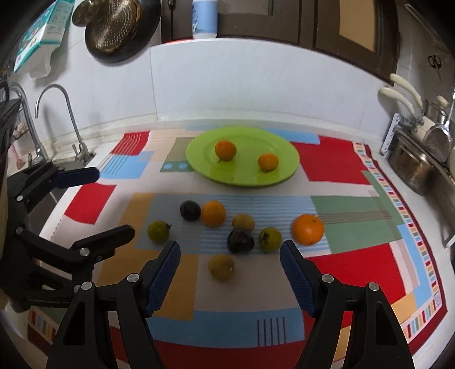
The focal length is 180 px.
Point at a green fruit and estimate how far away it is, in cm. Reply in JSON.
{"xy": [270, 240], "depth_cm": 18.4}
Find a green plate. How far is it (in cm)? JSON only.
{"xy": [253, 142], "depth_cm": 37.5}
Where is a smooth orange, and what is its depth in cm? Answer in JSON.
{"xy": [307, 228], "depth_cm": 18.7}
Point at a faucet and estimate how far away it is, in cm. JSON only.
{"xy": [84, 155], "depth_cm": 35.4}
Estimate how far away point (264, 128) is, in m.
0.412
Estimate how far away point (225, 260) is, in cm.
16.5
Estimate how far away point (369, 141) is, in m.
0.406
